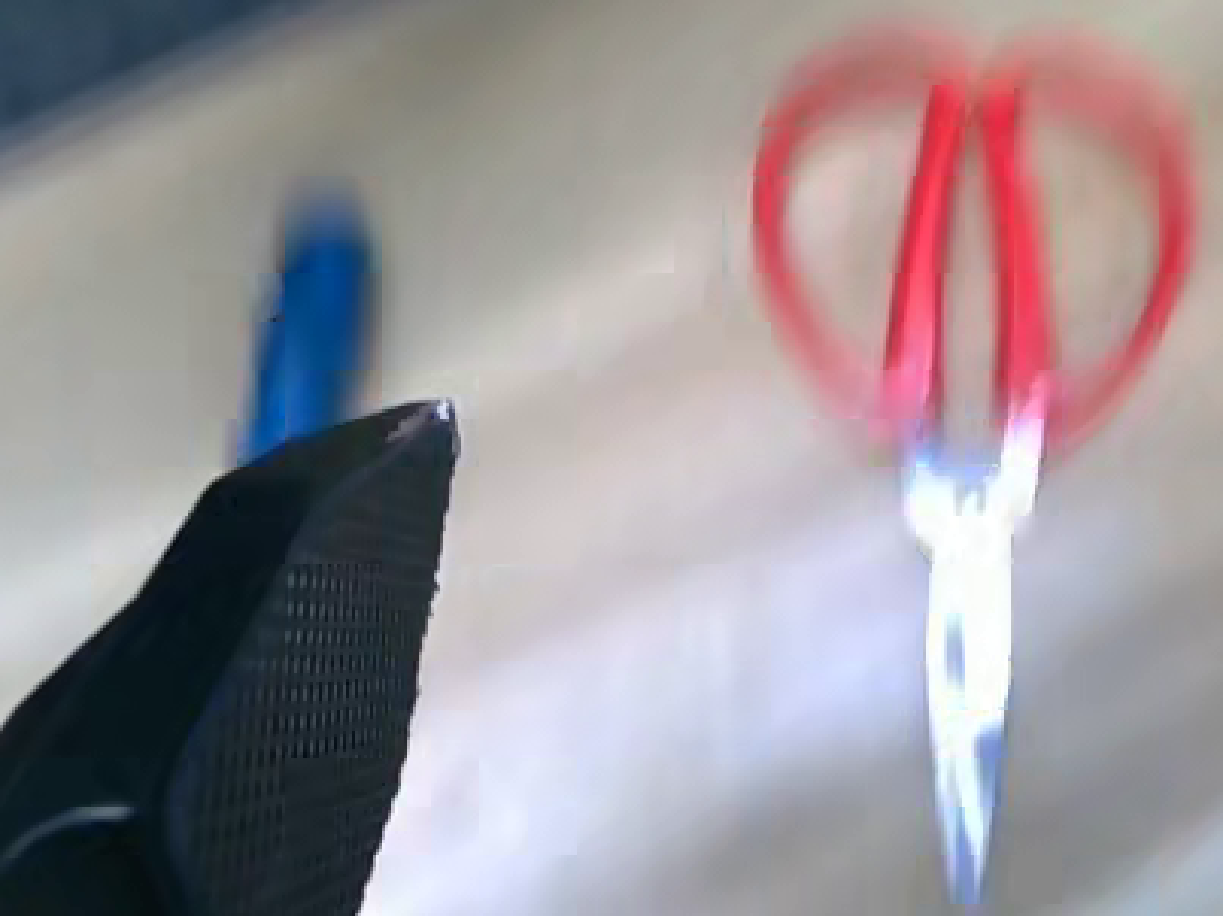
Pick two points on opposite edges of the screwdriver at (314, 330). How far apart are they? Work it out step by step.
Physical size ≈ 2.4 cm
Endpoints: (261, 321), (372, 341)
Size in pixels = √((372 - 261)² + (341 - 321)²) = 113 px
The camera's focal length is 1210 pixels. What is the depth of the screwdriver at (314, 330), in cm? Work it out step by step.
Depth = focal length · physical size / size in pixels = 1210 · 2.4 / 113 = 25.7 cm
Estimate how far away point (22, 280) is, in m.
0.255
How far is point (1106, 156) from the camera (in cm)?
25.8
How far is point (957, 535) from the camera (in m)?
0.226
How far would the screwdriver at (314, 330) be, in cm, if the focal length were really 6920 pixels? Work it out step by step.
Depth = focal length · physical size / size in pixels = 6920 · 2.4 / 113 = 147.0 cm
